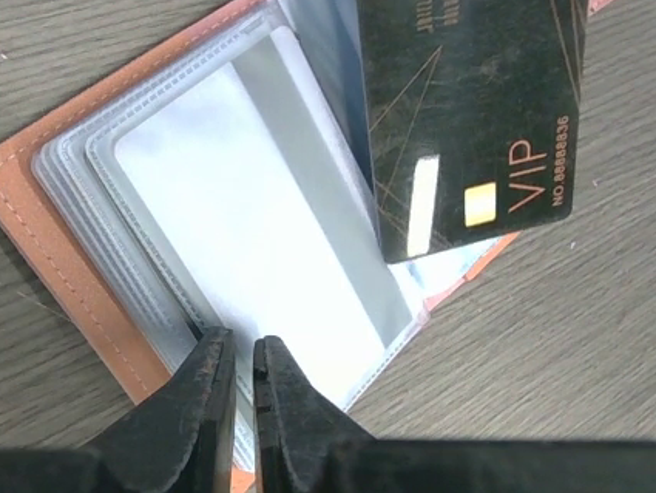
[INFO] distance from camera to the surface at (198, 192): 14.3 centimeters
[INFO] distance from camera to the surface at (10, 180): 13.1 centimeters
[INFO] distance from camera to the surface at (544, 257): 23.6 centimeters
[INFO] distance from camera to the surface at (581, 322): 25.2 centimeters
